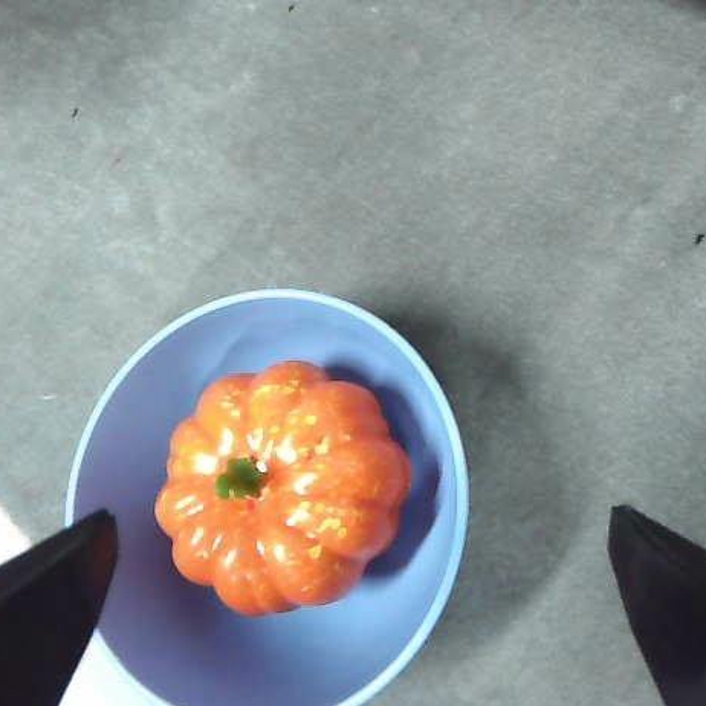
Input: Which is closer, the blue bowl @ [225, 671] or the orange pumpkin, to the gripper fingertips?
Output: orange pumpkin
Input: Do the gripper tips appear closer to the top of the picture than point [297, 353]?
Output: no
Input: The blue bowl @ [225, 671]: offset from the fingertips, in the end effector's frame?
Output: left by 4.5 cm, then down by 10.2 cm, then forward by 6.9 cm
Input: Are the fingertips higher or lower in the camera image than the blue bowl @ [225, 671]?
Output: higher
